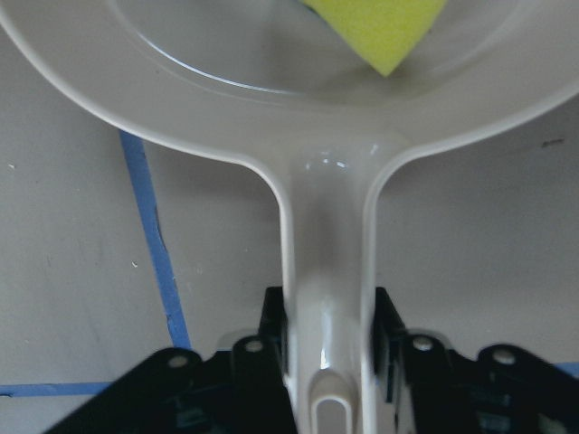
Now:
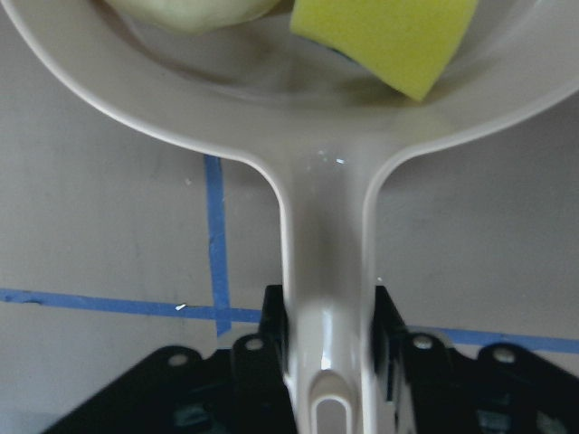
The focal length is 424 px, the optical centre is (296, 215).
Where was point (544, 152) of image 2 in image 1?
[488, 192]
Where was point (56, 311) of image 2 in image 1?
[27, 400]
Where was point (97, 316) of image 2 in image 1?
[69, 399]
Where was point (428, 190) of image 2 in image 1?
[377, 243]
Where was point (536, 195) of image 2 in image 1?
[487, 234]
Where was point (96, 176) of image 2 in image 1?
[37, 273]
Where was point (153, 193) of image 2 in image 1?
[99, 281]
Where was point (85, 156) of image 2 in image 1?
[21, 255]
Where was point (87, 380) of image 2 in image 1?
out of view
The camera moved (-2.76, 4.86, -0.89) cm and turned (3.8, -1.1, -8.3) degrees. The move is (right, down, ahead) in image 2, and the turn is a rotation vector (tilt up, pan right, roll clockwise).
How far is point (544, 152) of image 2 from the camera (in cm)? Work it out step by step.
In image 1: (488, 192)
Lens distortion: small
With the camera's turn undone = (488, 192) rotated by (-3.8, 1.1, 8.3) degrees = (497, 249)
Parallax in y = 249 − 152 = 97 px
Pixels from centre = 249 − 215 = 34 px
Depth = (focal length × move down − pixels from centre × move ahead) ÷ parallax = (424 × 4.86 − 34 × (-0.89)) ÷ 97 = (2060.64 − (-30.26)) ÷ 97 = 2090.9 ÷ 97 = 21.6 cm
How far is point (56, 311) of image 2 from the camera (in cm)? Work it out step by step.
In image 1: (27, 400)
Lens distortion: small
With the camera's turn undone = (27, 400) rotated by (-3.8, 1.1, 8.3) degrees = (5, 390)
Parallax in y = 390 − 311 = 79 px
Pixels from centre = 390 − 215 = 175 px
Depth = (focal length × move down − pixels from centre × move ahead) ÷ parallax = (424 × 4.86 − 175 × (-0.89)) ÷ 79 = (2060.64 − (-155.75)) ÷ 79 = 2216.39 ÷ 79 = 28.1 cm
